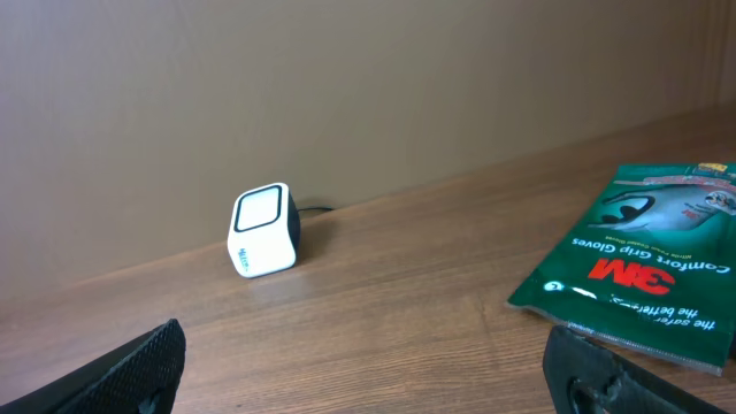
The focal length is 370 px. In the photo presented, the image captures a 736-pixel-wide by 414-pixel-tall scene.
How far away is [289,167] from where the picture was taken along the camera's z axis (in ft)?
2.016

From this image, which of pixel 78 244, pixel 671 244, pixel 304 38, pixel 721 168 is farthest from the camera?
pixel 78 244

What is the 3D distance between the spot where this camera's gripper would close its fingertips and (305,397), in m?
0.261

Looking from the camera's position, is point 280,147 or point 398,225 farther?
point 280,147

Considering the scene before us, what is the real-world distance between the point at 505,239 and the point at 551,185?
5.36 inches

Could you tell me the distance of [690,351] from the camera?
0.246 meters

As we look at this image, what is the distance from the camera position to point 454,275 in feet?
1.302

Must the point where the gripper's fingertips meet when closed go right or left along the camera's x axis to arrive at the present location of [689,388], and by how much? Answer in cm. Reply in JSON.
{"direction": "right", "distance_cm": 20.7}

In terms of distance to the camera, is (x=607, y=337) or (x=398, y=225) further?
(x=398, y=225)

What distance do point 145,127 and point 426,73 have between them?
443 mm

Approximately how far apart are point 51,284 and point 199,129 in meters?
0.461

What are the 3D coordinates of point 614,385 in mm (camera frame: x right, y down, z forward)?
(47, 34, 69)

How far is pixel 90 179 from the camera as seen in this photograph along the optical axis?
622 mm

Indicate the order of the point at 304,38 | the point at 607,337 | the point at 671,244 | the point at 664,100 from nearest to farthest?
the point at 607,337, the point at 671,244, the point at 304,38, the point at 664,100

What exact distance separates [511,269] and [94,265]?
732 mm

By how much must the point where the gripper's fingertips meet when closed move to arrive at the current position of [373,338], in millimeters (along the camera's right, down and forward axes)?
(8, 91, 258)

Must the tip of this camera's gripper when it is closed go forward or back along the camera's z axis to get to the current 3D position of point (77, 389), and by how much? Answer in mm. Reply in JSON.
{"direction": "back", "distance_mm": 33}

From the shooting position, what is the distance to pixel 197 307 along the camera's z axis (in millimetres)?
498

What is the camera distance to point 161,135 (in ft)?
1.932

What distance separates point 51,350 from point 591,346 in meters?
0.675

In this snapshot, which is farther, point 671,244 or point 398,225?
point 398,225

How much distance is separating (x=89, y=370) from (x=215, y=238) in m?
0.644

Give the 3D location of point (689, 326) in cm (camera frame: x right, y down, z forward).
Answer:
(23.1, 8.6, 26.3)

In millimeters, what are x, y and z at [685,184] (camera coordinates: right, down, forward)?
(335, -22, 385)

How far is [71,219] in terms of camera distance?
65.5 centimetres

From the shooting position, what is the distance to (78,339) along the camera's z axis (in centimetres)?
51.7

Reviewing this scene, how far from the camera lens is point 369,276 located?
1.445 feet
